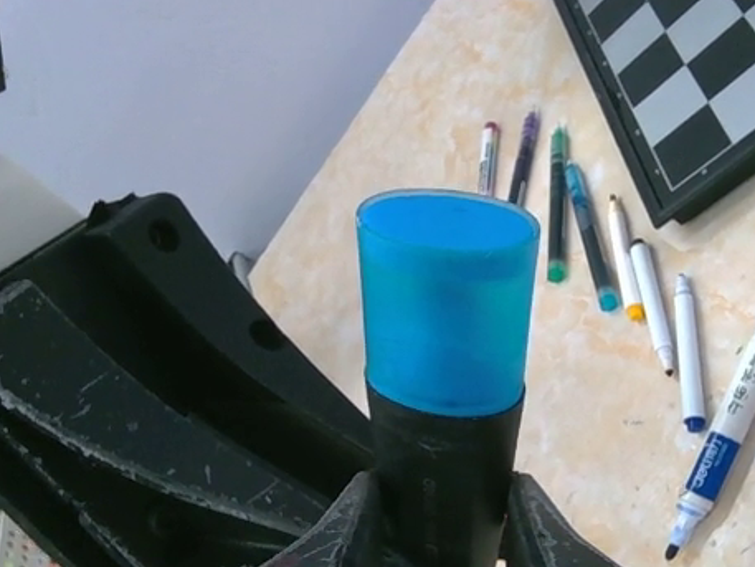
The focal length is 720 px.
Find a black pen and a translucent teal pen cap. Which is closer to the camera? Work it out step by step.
Black pen: pixel (607, 295), depth ≈ 39.2 cm
Translucent teal pen cap: pixel (446, 243), depth ≈ 10.6 cm
Comparison: 10.6 < 39.2
Closer to the camera: translucent teal pen cap
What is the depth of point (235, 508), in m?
0.15
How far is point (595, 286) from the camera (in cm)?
40.0
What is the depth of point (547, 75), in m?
0.51
